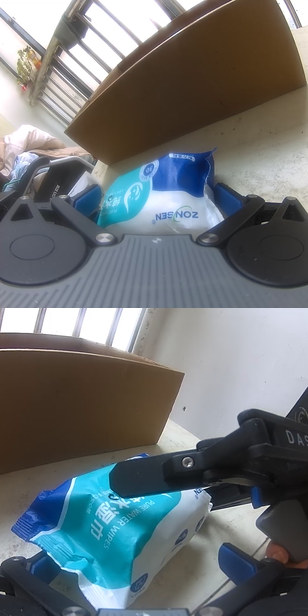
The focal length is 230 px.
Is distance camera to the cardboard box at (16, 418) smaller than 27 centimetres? yes
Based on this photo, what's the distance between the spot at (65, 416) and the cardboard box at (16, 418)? Straight-line distance, the spot at (65, 416) to the cardboard box at (16, 418): 5.6 centimetres.
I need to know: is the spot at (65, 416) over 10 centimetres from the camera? yes
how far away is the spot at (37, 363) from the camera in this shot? The image puts the spot at (37, 363) at a depth of 18.8 centimetres.
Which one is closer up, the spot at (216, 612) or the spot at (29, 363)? From the camera's viewpoint, the closer of the spot at (216, 612) and the spot at (29, 363) is the spot at (216, 612).
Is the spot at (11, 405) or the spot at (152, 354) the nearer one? Measured from the camera, the closer of the spot at (11, 405) and the spot at (152, 354) is the spot at (11, 405).
